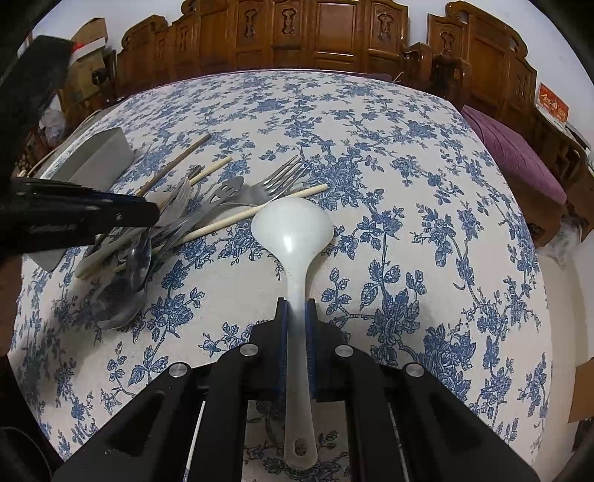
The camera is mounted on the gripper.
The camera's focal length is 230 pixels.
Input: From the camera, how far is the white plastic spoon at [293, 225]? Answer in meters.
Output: 0.14
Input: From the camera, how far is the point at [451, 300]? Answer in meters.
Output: 0.13
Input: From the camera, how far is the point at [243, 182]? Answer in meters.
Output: 0.20
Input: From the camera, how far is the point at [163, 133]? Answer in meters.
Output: 0.28
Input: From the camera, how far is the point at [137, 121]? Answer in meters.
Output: 0.35
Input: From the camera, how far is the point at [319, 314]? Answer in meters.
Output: 0.13
